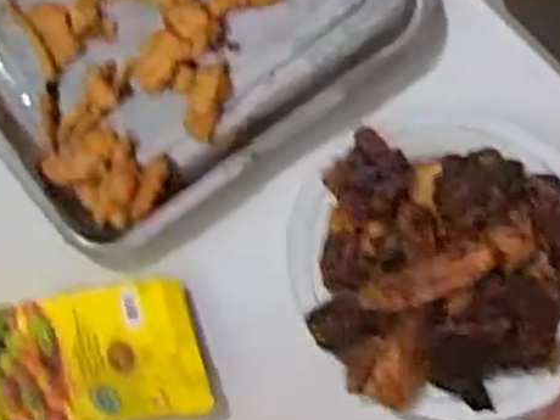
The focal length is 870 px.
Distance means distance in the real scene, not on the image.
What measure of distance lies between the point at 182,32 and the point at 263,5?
0.206 feet

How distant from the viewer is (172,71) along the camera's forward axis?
63.5cm

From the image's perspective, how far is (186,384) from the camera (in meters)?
0.679

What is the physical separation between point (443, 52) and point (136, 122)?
240 mm

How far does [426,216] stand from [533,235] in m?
0.073

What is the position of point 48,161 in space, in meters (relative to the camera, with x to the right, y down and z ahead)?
(-0.184, -0.039, 0.683)

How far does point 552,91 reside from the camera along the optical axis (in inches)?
22.74

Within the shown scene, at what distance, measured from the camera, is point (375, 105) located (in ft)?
1.965

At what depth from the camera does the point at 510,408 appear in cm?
62.4

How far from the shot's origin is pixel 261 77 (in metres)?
0.637

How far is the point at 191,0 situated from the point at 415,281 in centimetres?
25.4

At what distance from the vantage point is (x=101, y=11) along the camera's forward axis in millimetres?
656

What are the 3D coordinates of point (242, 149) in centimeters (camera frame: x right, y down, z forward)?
(-2.7, -4.5, 62.8)

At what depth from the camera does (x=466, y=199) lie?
22.61 inches

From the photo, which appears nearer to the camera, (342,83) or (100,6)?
(342,83)

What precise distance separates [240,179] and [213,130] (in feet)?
0.154

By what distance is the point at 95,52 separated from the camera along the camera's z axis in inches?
26.15

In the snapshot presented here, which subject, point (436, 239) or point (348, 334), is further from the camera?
point (348, 334)

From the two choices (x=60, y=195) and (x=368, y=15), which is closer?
(x=368, y=15)

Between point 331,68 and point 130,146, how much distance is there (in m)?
0.176

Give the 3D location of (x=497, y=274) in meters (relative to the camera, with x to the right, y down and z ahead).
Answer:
(0.141, 0.041, 0.578)
